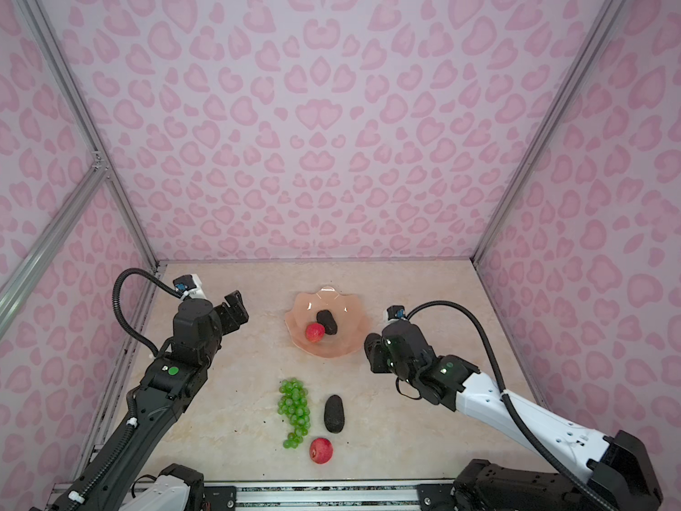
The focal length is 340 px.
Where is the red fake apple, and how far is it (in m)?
(321, 451), 0.777 m
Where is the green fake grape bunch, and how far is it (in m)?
(294, 404), 0.850 m
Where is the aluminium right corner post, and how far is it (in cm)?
(593, 42), 73.6 cm
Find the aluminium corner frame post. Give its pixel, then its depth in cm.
(76, 105), 82.5 cm
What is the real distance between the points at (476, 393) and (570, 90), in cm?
78.4
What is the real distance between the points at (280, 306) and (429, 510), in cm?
65.5
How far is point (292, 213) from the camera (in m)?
1.119
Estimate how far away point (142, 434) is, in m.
0.465
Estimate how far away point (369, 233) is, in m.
1.186
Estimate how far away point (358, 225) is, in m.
1.154
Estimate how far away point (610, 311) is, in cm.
75.8
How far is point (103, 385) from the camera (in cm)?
98.3
